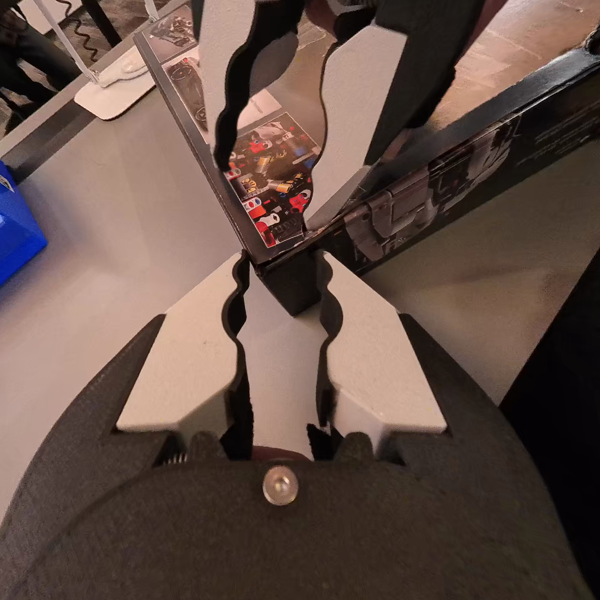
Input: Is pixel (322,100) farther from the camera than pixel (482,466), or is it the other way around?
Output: pixel (322,100)
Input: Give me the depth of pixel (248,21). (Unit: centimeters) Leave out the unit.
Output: 10.3
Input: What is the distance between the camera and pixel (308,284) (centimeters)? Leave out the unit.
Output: 17.5
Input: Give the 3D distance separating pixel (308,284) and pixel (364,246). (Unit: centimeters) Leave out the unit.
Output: 3.9
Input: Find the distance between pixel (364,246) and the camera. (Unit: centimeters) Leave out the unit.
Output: 17.0
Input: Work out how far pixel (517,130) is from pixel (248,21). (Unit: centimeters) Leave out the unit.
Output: 13.9
